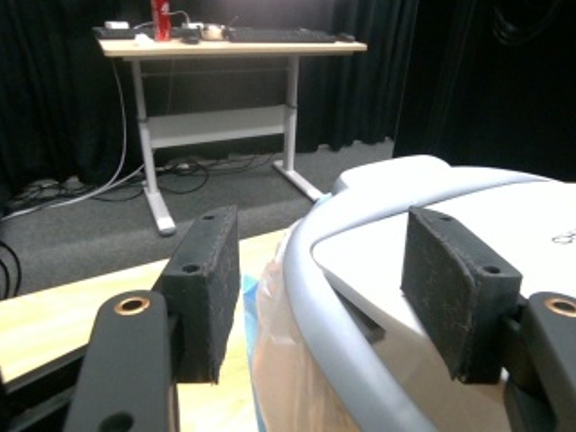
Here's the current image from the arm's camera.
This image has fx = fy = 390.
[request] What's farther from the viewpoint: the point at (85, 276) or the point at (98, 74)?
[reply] the point at (98, 74)
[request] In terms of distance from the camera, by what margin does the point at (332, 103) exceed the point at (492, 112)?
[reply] around 0.96 m
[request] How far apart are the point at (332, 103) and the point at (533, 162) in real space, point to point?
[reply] around 1.32 m
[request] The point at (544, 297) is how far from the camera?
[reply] around 0.07 m
